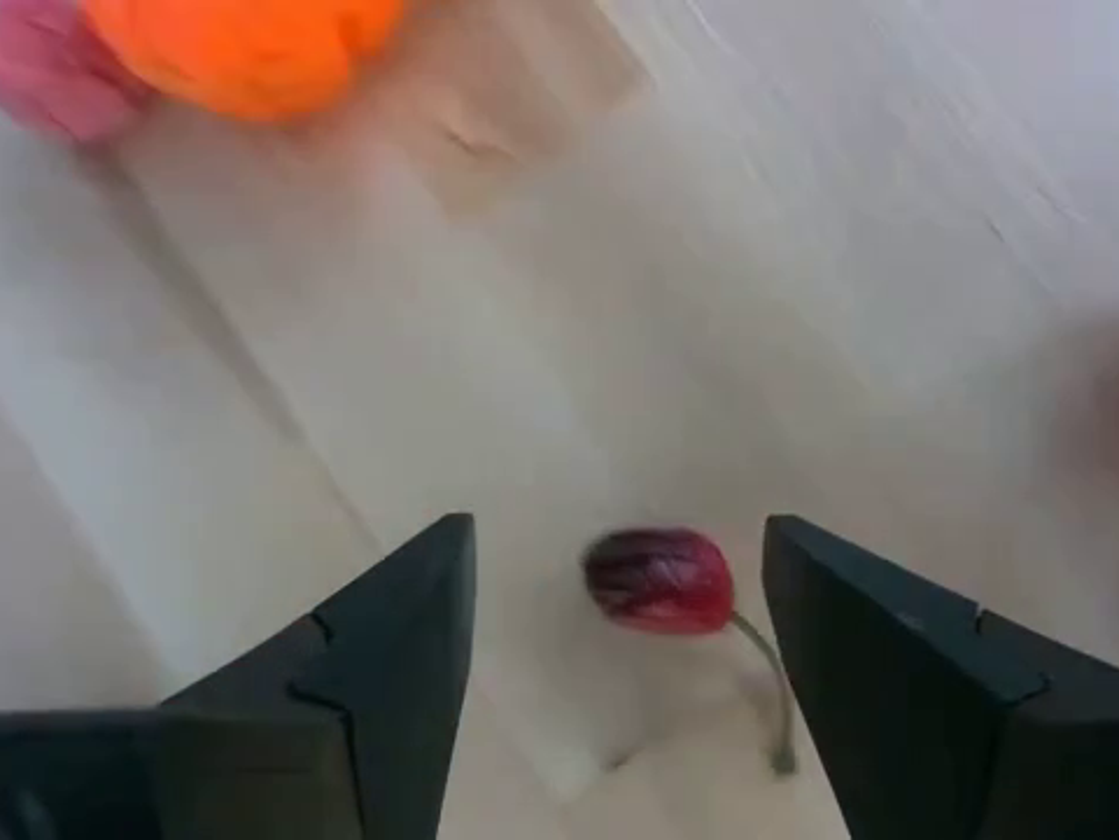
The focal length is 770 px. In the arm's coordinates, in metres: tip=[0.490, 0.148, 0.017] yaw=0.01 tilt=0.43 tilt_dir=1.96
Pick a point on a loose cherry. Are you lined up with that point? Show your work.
Loose cherry: pixel (658, 579)
Spot straight below the gripper: (642, 545)
Error right in the image ≈ 0.002 m
Error up in the image ≈ -0.005 m
Image right, in the arm's axes = (cos(yaw), sin(yaw)) = (cos(0.01), sin(0.01)) = (1.000, 0.010)
Image up, in the arm's axes = (-sin(yaw), cos(yaw)) = (-0.010, 1.000)
Move = error right × image right + error up × image up = 0.002 × (1.000, 0.010) + (-0.005) × (-0.010, 1.000) = (0.002, -0.005) m
Target = tip + move = (0.490, 0.148) + (0.002, -0.005) = (0.492, 0.143) m
Distance to move = √(0.002² + (-0.005)²) = 0.005 m
Lined up (within 0.02 m)? 0.005 < 0.02, so yes
